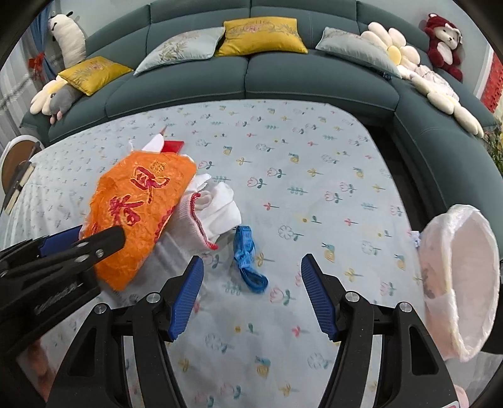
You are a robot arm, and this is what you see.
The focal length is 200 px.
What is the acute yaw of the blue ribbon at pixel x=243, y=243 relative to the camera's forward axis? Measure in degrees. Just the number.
14

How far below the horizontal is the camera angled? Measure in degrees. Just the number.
57

